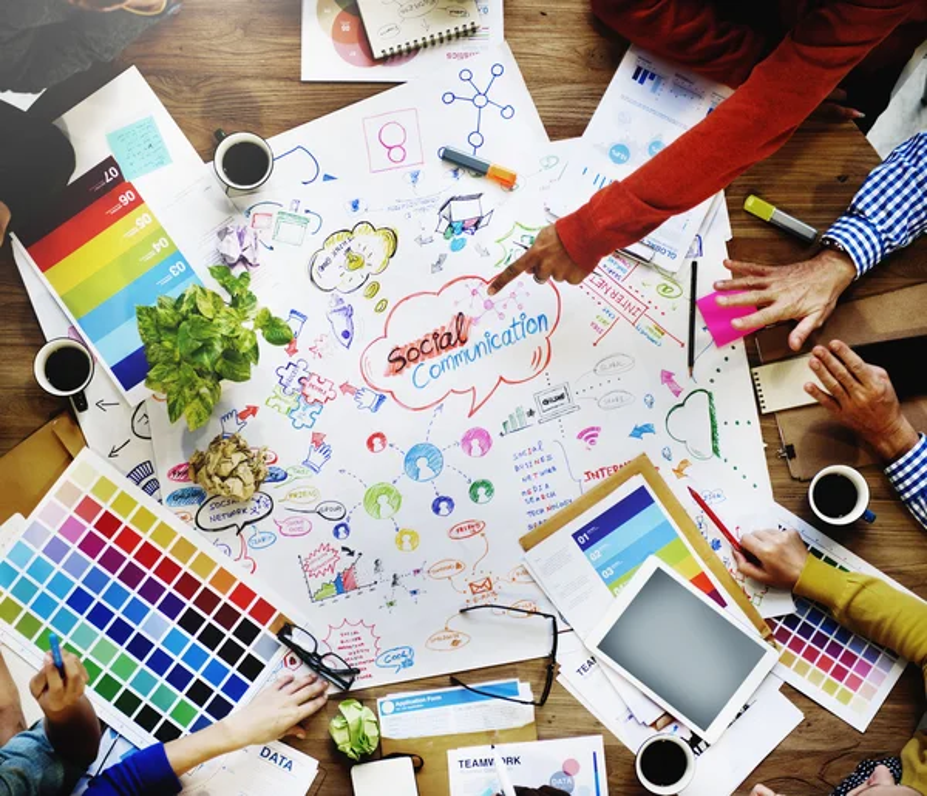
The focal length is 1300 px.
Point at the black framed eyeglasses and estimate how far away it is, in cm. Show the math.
Pixel: (549, 659)
Edges: (513, 606), (522, 704)
Size in the image = √((522 - 513)² + (704 - 606)²) = 98 px
Real size ≈ 14.2 cm
Depth = focal length · real size / size in the image = 1300 · 14.2 / 98 = 188.4 cm
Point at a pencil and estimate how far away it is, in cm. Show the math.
Pixel: (692, 316)
Edges: (691, 377), (694, 260)
Size in the image = √((694 - 691)² + (377 - 260)²) = 117 px
Real size ≈ 17.5 cm
Depth = focal length · real size / size in the image = 1300 · 17.5 / 117 = 194.4 cm
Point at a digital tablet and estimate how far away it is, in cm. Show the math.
Pixel: (682, 649)
Edges: (617, 597), (745, 700)
Size in the image = √((745 - 617)² + (700 - 597)²) = 164 px
Real size ≈ 24.0 cm
Depth = focal length · real size / size in the image = 1300 · 24.0 / 164 = 190.2 cm
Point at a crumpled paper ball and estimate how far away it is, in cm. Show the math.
Pixel: (229, 469)
Edges: (190, 464), (266, 472)
Size in the image = √((266 - 190)² + (472 - 464)²) = 76 px
Real size ≈ 10.9 cm
Depth = focal length · real size / size in the image = 1300 · 10.9 / 76 = 186.4 cm
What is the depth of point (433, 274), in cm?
191.4
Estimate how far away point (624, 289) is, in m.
1.938
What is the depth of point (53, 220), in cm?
188.6
